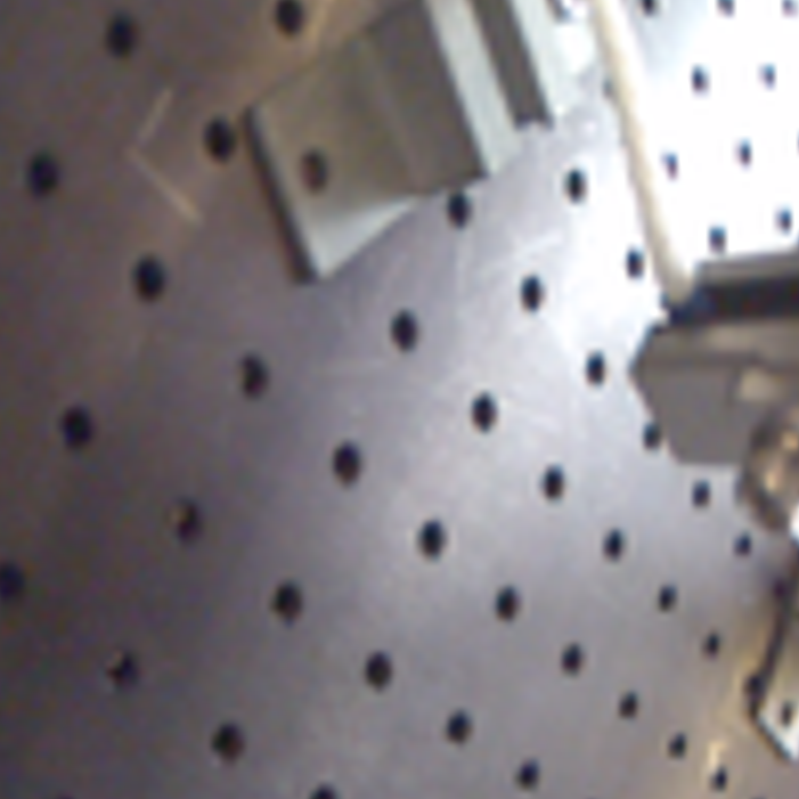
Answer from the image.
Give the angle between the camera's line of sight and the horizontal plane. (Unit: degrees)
About 60 deg
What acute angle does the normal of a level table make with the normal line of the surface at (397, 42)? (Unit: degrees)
About 89 deg
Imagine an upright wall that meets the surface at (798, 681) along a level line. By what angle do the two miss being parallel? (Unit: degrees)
About 89 deg
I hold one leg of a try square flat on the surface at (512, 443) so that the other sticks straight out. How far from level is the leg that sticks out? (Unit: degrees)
About 90 deg
